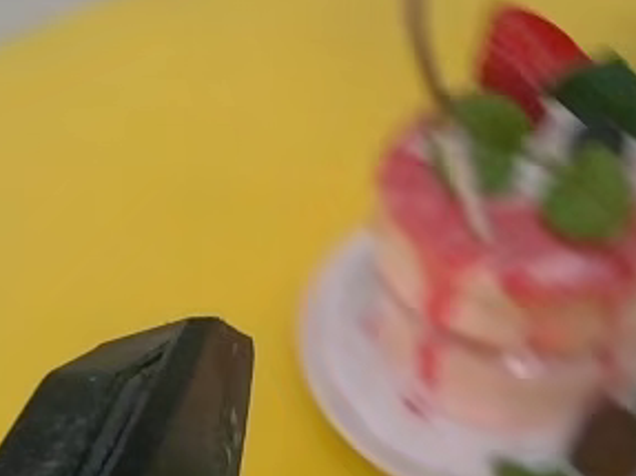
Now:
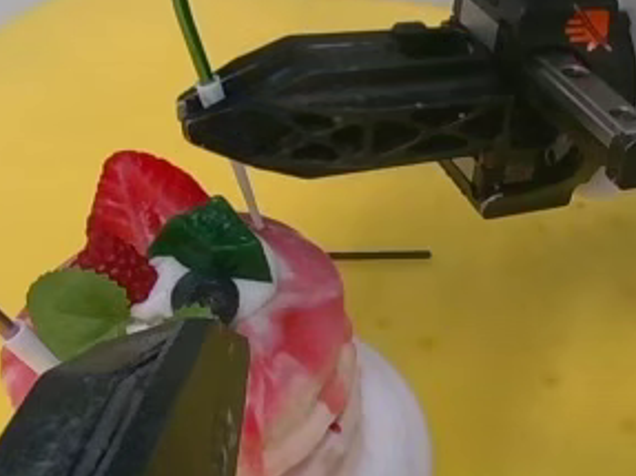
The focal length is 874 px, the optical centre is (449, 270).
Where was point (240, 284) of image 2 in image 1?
[629, 141]
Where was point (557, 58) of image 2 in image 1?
moved
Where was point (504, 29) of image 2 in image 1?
moved
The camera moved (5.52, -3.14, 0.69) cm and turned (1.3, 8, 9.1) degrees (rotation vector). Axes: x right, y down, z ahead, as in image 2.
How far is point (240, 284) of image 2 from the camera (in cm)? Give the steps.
Match in image 1: (629, 141)
Lens distortion: small
With the camera's turn undone = (629, 141) rotated by (-1.3, -8, -9.1) degrees = (484, 146)
Disparity in x = 484 - 240 = 244 px
Pixels from centre = 484 - 449 = 35 px
Depth = (focal length * move right - pixels from centre * move ahead) / disparity = (874 * 5.52 - 35 * 0.69) / 244 = (4824.48 - 24.15) / 244 = 4800.33 / 244 = 19.7 cm
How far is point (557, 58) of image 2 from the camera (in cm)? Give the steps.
Match in image 1: it moved, so can't triangulate
Depth ≈ 20.1 cm
